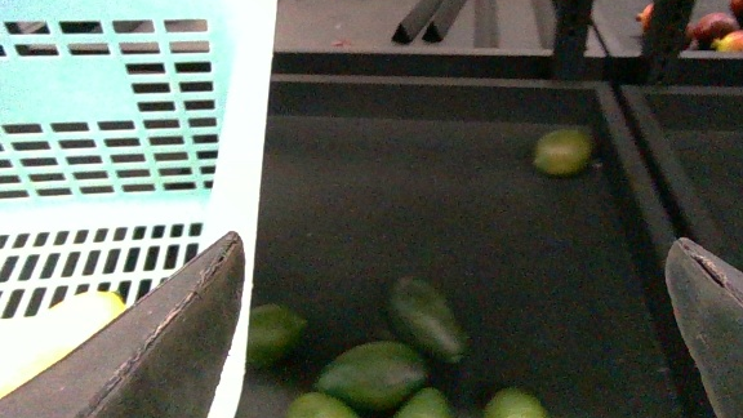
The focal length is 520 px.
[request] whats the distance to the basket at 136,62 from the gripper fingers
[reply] 0.307m.
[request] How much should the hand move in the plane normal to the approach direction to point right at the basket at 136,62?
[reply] Left 0.189m; down 0.054m.
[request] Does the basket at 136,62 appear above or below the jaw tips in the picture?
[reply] Above.
